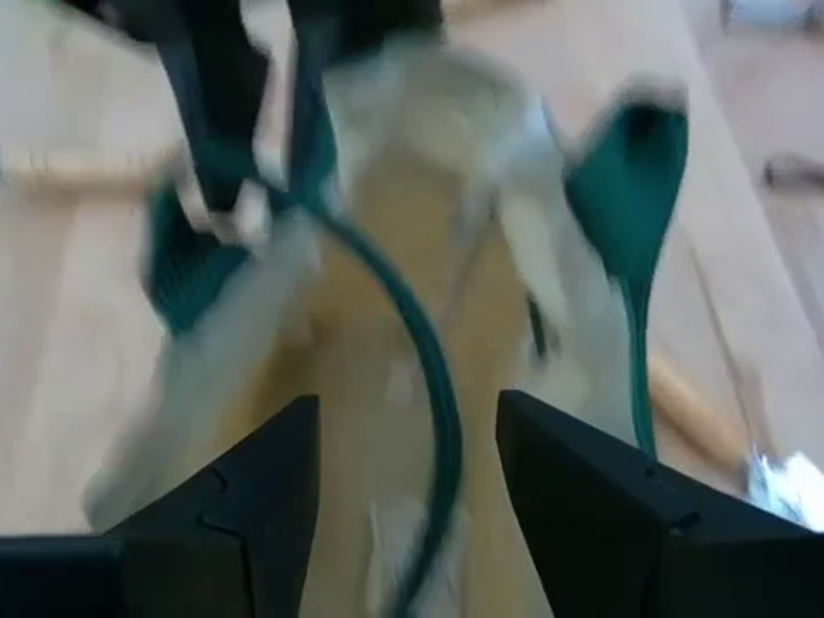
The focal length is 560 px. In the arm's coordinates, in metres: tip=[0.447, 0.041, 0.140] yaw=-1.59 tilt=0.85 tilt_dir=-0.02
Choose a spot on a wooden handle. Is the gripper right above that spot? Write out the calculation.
Wooden handle: at (704, 423)
Spot straight below the gripper: (380, 521)
Gap right in the image ≈ 0.141 m
Gap up in the image ≈ 0.038 m
Image right, in the arm's axes = (cos(yaw), sin(yaw)) = (cos(-1.59), sin(-1.59)) = (-0.019, -1.000)
Image up, in the arm's axes = (-sin(yaw), cos(yaw)) = (1.000, -0.019)
Move = gap right × image right + gap up × image up = 0.141 × (-0.019, -1.000) + 0.038 × (1.000, -0.019) = (0.035, -0.142) m
New position = tip + move = (0.447, 0.041) + (0.035, -0.142) = (0.482, -0.101) m
Distance to move = √(0.035² + (-0.142)²) = 0.146 m
Lined up (within 0.02 m)? 0.146 ≥ 0.02, so no
